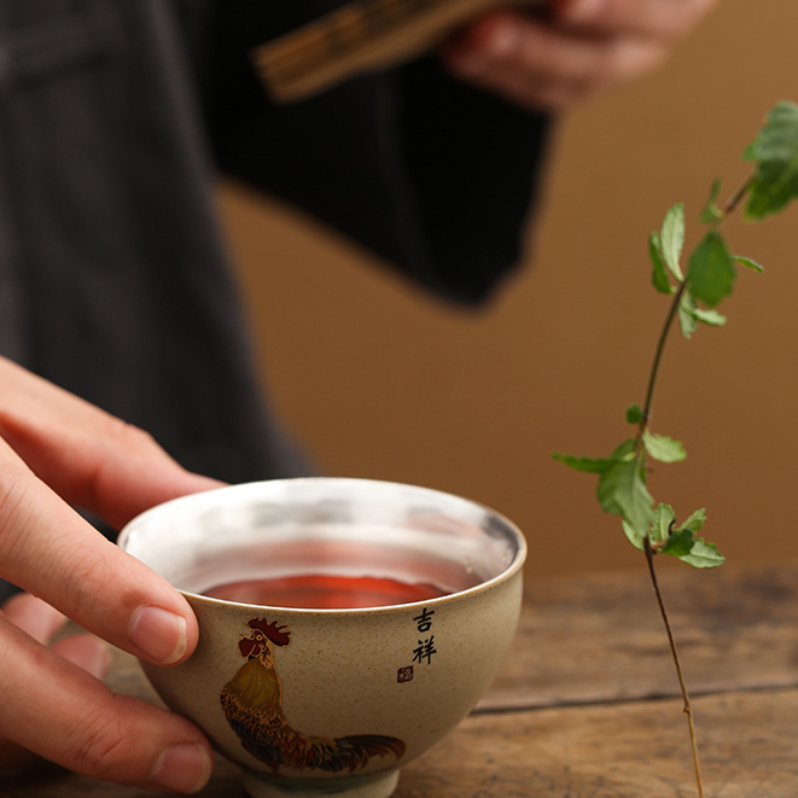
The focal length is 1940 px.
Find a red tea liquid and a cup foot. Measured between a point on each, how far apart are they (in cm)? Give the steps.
Red tea liquid: pixel (327, 592), depth ≈ 38.1 cm
Cup foot: pixel (320, 792), depth ≈ 36.8 cm
Gap in the image plane ≈ 3.6 cm
Depth gap = 38.1 - 36.8 = 1.3 cm
Straight-line distance = sqrt(gap in the image plane^2 + depth gap^2) = sqrt(3.6^2 + 1.3^2) = 3.8 cm
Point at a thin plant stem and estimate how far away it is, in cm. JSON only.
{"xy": [698, 778], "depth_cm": 31.1}
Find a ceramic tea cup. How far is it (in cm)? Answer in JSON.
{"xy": [331, 628], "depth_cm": 33.8}
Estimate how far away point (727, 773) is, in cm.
39.0
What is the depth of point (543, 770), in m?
0.39
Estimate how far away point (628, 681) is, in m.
0.44
